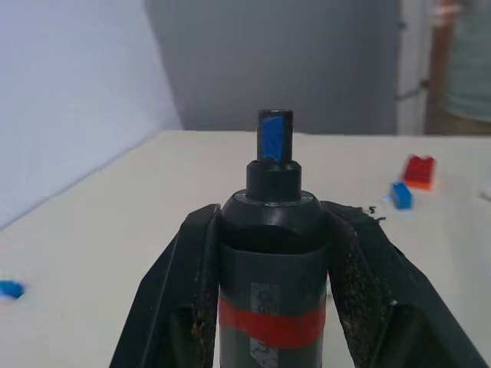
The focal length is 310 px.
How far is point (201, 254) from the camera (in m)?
0.070
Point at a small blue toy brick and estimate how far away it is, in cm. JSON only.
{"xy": [401, 195], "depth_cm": 36.7}
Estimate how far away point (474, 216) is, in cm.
34.1
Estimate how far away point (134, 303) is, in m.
0.063
